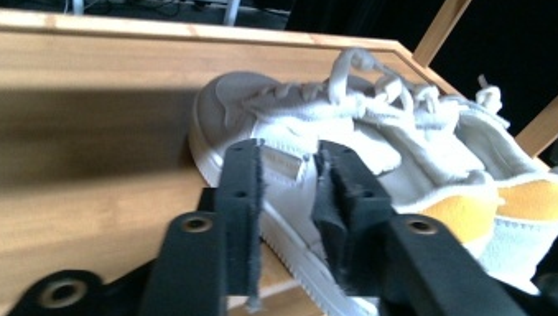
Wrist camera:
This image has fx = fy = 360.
How far apart, point to point, are the spot at (81, 144) and the spot at (285, 140)?
[1] 107 millimetres
[2] 186 millimetres

1

So how far away from us is the spot at (206, 4) in this picture?
[1] 1168 millimetres
[2] 317 millimetres
[3] 2239 millimetres
[4] 609 millimetres

3

Determine whether the spot at (124, 186) is located at a distance greater than 400 millimetres from the camera.
[1] No
[2] Yes

1

Work out how far the spot at (285, 140) is from the camera's viewpoint.
[1] 140 millimetres
[2] 242 millimetres

1

Along the viewing direction, how far away is the spot at (147, 2)?
[1] 2054 millimetres
[2] 3087 millimetres
[3] 6968 millimetres
[4] 4638 millimetres

1

